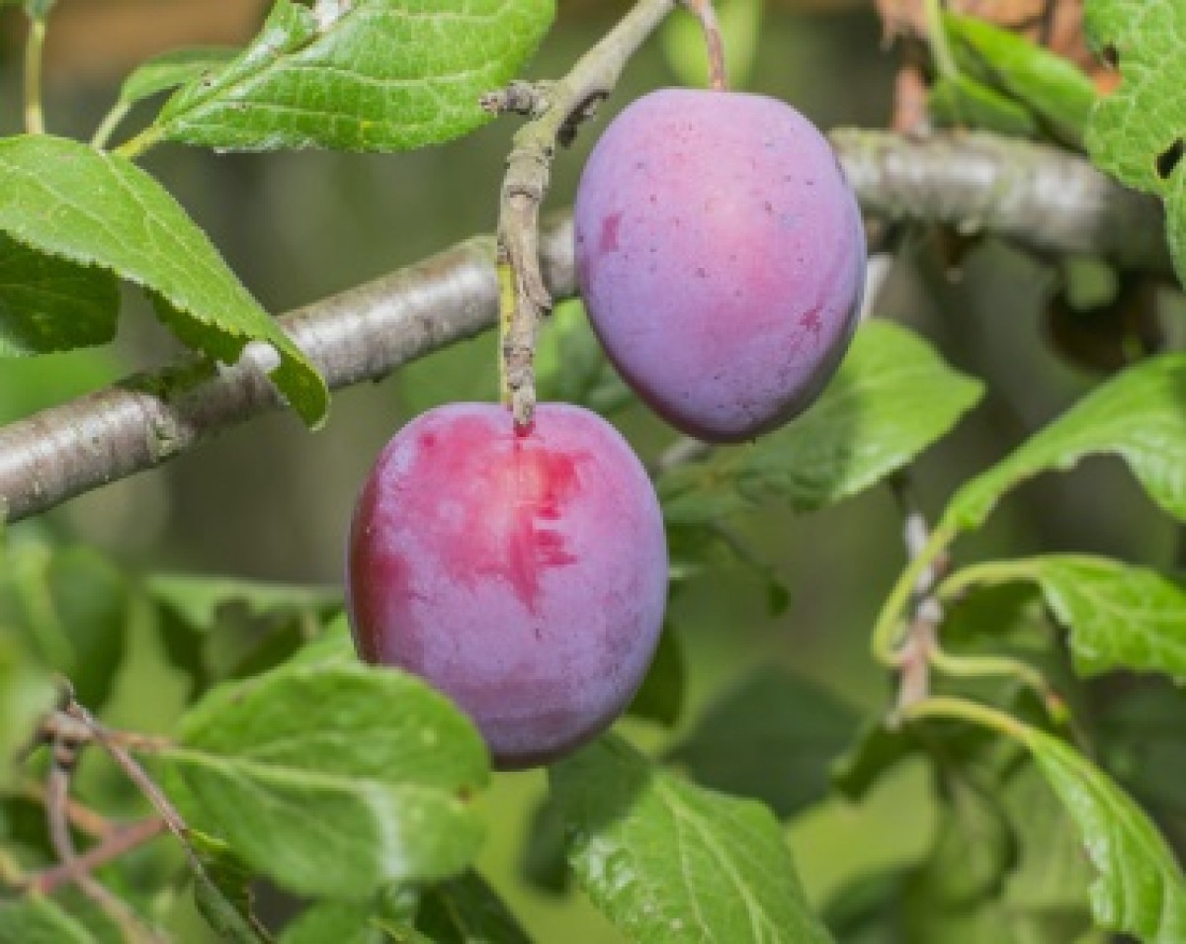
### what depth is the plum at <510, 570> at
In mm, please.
Approximately 413 millimetres

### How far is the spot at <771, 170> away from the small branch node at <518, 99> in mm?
Approximately 36 millimetres

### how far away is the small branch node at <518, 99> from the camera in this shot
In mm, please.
Approximately 447 millimetres

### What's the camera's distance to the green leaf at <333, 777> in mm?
Approximately 381 millimetres

